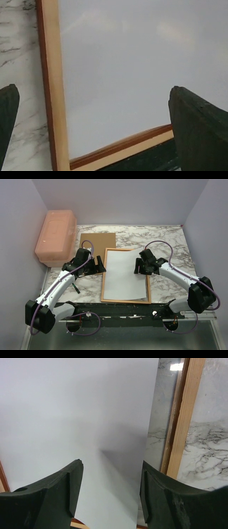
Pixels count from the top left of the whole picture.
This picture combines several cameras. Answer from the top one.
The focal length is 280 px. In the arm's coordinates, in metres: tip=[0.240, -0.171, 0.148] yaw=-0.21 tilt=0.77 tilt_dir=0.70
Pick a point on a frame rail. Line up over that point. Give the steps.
Frame rail: at (46, 26)
Spot straight below the gripper: (27, 43)
Offset right in the picture ≈ 0.012 m
Offset up in the picture ≈ 0.019 m
Picture right, in the arm's axes = (cos(yaw), sin(yaw)) = (cos(-0.21), sin(-0.21)) = (0.978, -0.208)
Picture up, in the arm's axes = (-sin(yaw), cos(yaw)) = (0.208, 0.978)
Move = offset right * picture right + offset up * picture up = 0.012 * (0.978, -0.208) + 0.019 * (0.208, 0.978) = (0.016, 0.016) m
Target = tip + move = (0.240, -0.171) + (0.016, 0.016) = (0.256, -0.155) m
Length of the move = sqrt(0.016^2 + 0.016^2) = 0.023 m
Lined up to begin with (within 0.02 m)? 0.023 >= 0.02, so no
